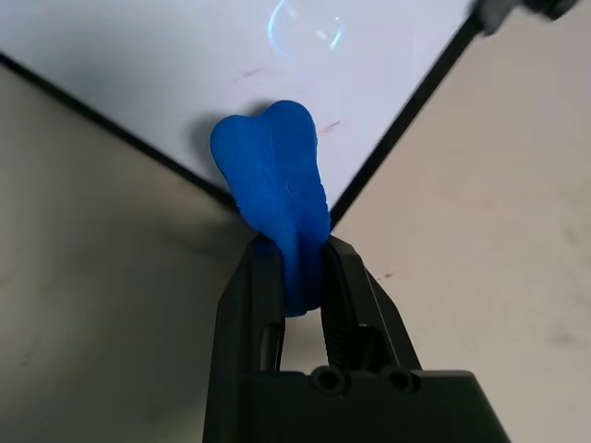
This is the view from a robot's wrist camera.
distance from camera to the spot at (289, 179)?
About 11.5cm.
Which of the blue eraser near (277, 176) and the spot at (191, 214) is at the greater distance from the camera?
The spot at (191, 214).
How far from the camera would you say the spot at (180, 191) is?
About 14.8cm.
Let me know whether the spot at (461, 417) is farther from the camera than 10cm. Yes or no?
No.
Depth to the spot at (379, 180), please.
About 14.8cm.
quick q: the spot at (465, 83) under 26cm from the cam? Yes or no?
Yes.
